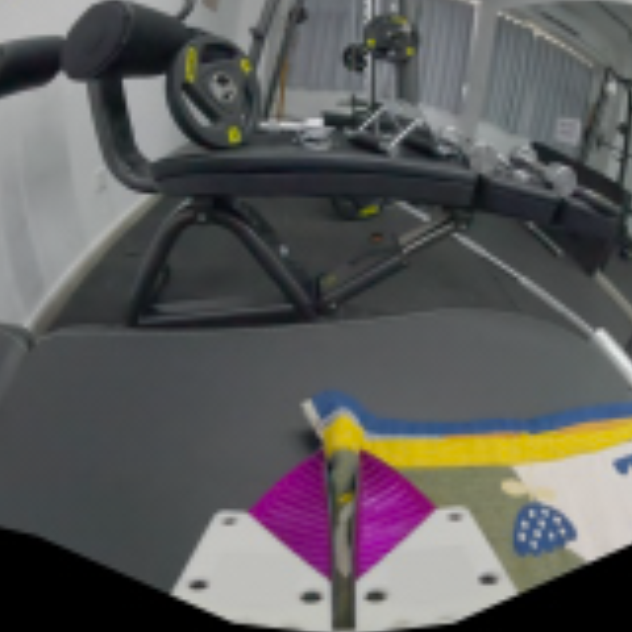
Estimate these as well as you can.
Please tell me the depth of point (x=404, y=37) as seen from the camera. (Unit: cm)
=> 132 centimetres
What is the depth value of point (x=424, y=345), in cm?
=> 29 centimetres
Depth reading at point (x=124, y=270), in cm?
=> 130 centimetres
